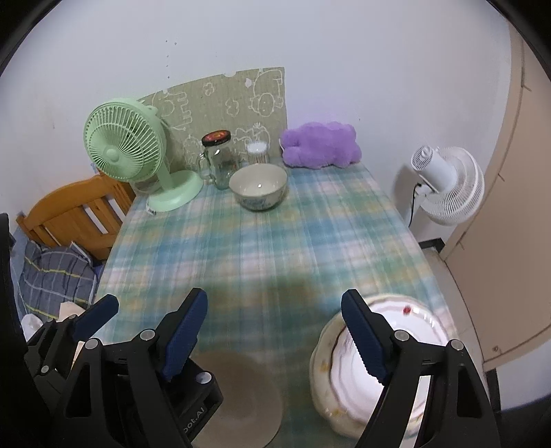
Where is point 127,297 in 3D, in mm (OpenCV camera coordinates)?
(-297, 125, 342)

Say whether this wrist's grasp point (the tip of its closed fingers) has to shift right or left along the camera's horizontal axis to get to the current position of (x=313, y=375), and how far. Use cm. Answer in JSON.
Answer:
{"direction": "right", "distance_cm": 4.7}

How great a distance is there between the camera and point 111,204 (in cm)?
65.7

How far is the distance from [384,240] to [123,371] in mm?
438

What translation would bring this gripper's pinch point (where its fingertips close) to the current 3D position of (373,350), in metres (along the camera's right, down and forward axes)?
(0.039, 0.010, -0.059)

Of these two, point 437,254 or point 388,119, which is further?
point 437,254

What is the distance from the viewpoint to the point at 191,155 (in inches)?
23.11

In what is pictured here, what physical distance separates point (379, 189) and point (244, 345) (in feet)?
1.542

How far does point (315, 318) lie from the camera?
30.3 cm

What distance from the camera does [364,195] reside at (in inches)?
18.82

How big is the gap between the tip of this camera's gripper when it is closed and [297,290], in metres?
0.219

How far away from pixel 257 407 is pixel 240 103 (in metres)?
0.631

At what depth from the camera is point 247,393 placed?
179 mm

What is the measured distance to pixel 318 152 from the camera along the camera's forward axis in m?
0.527

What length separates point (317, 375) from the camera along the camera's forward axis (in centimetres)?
21.3

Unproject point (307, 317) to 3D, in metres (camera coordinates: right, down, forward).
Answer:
(0.051, 0.125, 0.305)

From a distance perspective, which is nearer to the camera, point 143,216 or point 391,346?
point 391,346

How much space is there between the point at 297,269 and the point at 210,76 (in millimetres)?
515

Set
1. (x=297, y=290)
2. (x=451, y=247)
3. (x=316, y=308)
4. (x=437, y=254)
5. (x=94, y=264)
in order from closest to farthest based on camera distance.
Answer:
(x=316, y=308), (x=297, y=290), (x=94, y=264), (x=451, y=247), (x=437, y=254)

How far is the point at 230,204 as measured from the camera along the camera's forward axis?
493 mm

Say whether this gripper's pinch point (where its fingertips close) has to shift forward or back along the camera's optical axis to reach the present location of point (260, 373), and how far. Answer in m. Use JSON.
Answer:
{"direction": "forward", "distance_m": 0.062}

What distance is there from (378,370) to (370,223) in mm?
402

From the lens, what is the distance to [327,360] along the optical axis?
0.222 m

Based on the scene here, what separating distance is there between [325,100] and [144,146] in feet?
1.581

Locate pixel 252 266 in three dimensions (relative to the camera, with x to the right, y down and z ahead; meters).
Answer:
(-0.037, 0.055, 0.375)

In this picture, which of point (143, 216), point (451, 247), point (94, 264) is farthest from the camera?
point (451, 247)

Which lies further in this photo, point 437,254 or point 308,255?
point 437,254
